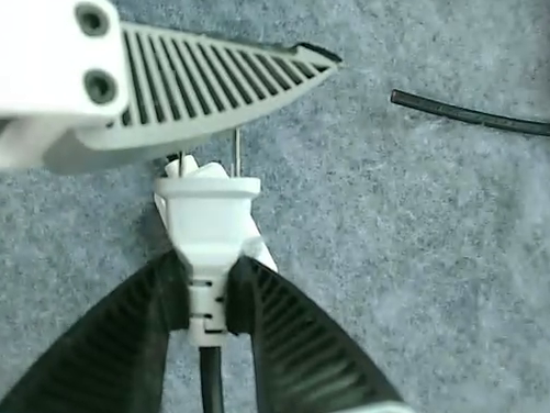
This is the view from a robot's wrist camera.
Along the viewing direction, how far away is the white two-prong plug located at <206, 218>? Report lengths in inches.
~5.2 in
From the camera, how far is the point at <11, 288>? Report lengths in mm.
~210 mm
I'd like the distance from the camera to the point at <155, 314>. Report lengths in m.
~0.109 m
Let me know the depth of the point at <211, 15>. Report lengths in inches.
~9.5 in
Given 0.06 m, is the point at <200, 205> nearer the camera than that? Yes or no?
No
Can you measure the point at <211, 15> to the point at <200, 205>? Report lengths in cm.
~14.5 cm
